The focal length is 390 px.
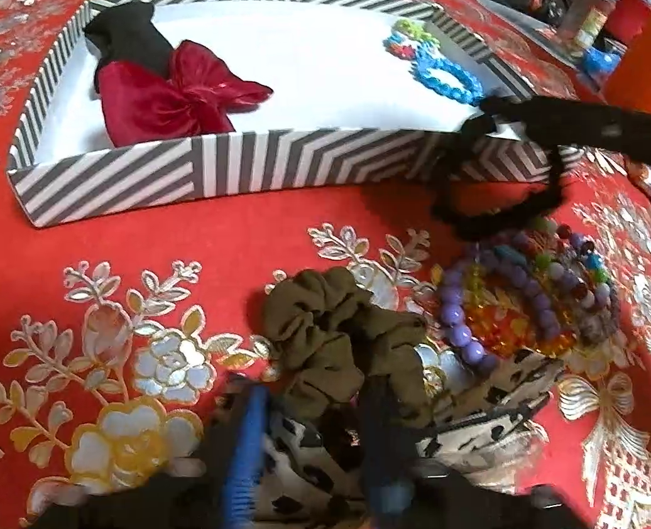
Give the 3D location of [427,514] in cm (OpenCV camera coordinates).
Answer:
(2.2, 5.1, 6.6)

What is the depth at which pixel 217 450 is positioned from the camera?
0.08 meters

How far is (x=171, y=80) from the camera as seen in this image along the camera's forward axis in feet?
0.61

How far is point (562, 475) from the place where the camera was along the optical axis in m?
0.13

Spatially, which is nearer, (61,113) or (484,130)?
(484,130)

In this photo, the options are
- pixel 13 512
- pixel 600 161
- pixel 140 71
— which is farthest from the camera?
pixel 600 161

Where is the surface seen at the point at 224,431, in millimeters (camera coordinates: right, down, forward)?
(-25, 41, 86)

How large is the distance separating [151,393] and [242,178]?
3.76 inches

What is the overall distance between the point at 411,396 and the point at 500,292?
83mm

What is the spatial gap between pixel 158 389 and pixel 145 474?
0.03 metres

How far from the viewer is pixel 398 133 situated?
6.46 inches

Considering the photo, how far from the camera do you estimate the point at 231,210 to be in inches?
6.62

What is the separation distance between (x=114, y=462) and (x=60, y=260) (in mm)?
88

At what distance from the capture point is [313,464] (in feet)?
0.33

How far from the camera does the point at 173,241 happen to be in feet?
0.50

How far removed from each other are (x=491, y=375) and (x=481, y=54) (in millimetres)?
287

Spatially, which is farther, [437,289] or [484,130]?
[437,289]

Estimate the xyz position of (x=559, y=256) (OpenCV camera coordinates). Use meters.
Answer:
(0.141, -0.008, 0.203)

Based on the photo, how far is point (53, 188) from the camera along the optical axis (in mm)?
125

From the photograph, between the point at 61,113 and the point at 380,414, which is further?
the point at 61,113

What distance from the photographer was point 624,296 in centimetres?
20.4

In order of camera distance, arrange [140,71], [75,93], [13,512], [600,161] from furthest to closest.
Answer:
[600,161] → [75,93] → [140,71] → [13,512]

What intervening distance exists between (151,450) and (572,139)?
0.19m
